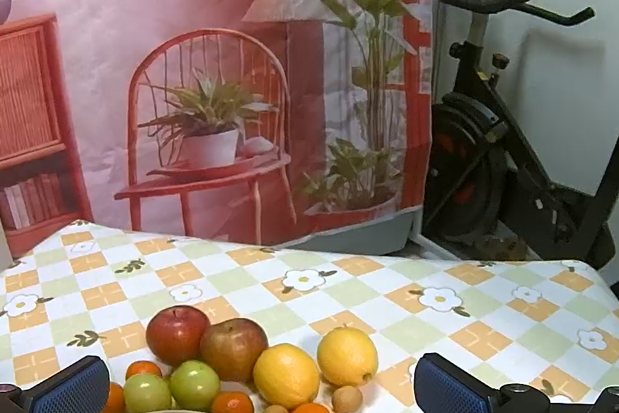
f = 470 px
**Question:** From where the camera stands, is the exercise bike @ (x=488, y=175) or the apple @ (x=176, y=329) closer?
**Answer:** apple

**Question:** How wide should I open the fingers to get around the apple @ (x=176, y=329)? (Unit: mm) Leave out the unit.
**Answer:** 56

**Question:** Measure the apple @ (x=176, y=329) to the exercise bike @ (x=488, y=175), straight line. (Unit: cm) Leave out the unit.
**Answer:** 121.3

